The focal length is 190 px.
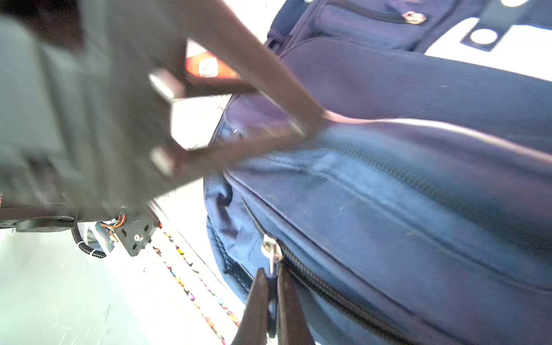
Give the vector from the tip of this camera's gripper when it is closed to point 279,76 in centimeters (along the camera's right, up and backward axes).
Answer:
(0.4, 7.9, 2.9)

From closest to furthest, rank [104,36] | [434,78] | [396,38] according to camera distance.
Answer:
[104,36]
[434,78]
[396,38]

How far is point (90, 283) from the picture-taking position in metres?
0.348

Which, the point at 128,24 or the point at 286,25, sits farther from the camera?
the point at 286,25

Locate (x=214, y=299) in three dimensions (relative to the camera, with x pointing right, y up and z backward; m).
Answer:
(-0.078, -0.171, -0.270)

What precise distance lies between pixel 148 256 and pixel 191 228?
93mm

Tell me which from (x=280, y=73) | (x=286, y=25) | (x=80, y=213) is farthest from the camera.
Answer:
(x=80, y=213)

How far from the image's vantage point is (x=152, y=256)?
31.6 centimetres

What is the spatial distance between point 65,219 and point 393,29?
0.449m

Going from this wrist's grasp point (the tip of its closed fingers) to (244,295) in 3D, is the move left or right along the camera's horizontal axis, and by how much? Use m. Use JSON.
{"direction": "left", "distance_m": 0.020}

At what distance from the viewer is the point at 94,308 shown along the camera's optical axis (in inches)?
13.14

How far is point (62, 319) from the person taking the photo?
0.353 m

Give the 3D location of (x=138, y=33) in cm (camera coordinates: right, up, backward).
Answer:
(-2.9, 2.8, -4.3)

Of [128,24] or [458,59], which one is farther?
[458,59]

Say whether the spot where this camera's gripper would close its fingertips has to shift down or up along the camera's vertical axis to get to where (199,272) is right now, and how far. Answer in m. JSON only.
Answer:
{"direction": "down", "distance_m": 0.093}

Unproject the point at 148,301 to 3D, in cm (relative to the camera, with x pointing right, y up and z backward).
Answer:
(-18.9, -19.4, -30.2)

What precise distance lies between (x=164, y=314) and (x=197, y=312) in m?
0.058

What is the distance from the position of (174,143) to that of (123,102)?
0.019m

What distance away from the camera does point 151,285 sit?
30.6 cm

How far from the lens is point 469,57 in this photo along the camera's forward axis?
0.140 meters

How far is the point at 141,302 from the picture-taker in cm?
30.6

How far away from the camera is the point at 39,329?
14.44 inches

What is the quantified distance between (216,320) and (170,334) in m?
0.079

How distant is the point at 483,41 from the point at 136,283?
1.604 ft

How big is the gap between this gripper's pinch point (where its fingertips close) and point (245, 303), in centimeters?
7.6

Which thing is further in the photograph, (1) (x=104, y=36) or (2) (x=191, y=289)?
(2) (x=191, y=289)

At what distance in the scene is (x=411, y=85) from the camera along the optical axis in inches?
5.48
